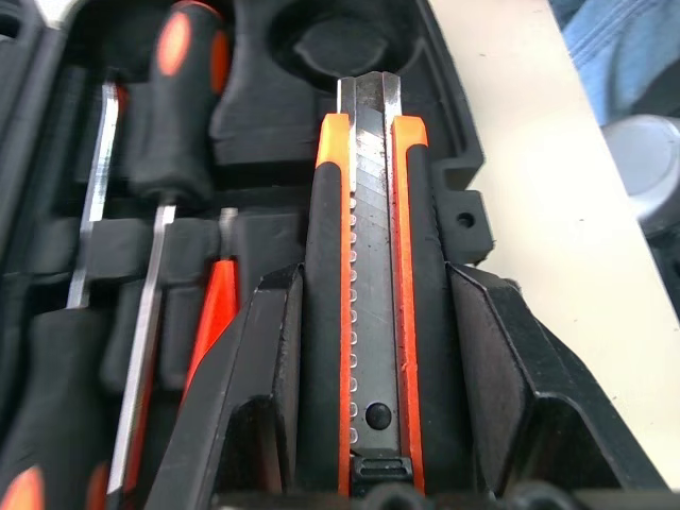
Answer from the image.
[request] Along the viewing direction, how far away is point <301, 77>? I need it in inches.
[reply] It's 6.1 in away.
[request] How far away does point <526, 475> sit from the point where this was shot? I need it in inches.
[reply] Close to 2.4 in.
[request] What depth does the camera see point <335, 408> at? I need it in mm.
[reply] Looks like 73 mm.
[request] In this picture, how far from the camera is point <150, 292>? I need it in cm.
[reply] The camera is 11.4 cm from point <150, 292>.
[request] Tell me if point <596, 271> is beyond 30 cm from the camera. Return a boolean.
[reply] False
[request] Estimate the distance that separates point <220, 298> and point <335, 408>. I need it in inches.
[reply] About 2.1 in, straight-line.
